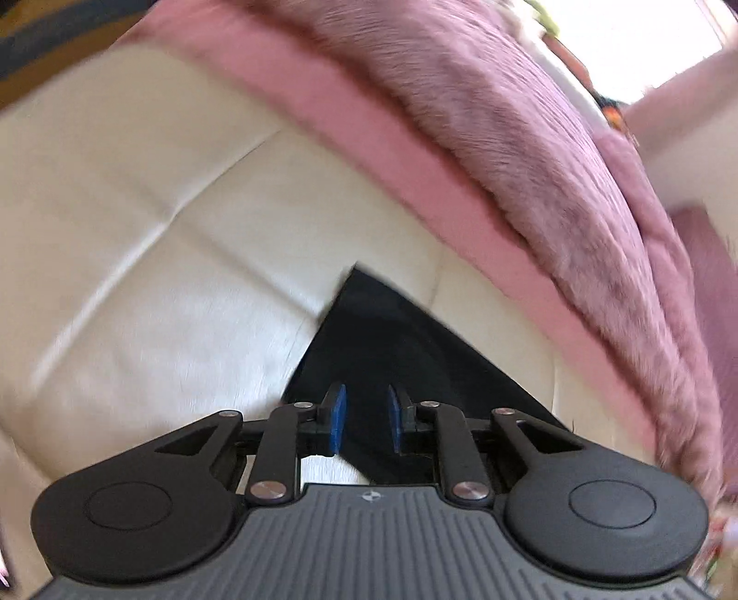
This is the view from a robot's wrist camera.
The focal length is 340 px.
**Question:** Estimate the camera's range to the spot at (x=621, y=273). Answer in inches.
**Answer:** 15.4 inches

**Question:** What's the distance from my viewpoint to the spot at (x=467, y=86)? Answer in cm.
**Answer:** 29.0 centimeters

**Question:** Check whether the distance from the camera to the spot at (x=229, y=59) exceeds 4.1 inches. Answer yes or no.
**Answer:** Yes

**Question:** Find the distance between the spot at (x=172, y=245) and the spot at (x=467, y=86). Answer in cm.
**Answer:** 31.2 centimeters

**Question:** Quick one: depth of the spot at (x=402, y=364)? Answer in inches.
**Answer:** 8.8 inches

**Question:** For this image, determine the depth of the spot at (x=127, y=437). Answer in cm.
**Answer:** 13.0 centimeters

